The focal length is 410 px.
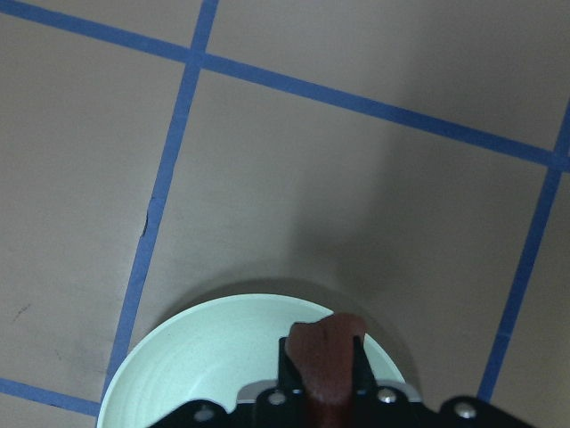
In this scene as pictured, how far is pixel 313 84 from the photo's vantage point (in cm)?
26.0

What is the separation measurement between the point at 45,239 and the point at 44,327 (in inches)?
2.32

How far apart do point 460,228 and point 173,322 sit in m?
0.189

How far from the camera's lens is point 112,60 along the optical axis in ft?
0.852

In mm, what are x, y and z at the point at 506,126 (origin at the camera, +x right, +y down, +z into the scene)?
(138, -55, 261)

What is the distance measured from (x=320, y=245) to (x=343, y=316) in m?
0.109

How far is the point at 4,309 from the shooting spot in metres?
0.271

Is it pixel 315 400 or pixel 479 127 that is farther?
pixel 479 127

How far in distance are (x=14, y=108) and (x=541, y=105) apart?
0.336 meters

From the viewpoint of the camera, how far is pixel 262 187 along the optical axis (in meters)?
0.265

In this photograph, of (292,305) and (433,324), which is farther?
(433,324)

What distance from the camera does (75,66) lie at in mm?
260

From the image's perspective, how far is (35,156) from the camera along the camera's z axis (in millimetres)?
264

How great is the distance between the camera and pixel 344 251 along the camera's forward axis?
0.267 metres

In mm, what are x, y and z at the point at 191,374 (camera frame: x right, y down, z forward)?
(-64, 105, 269)

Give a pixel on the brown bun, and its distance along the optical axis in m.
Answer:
(325, 352), 0.141 m

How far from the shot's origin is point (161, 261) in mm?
268

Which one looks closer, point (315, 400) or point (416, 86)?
point (315, 400)
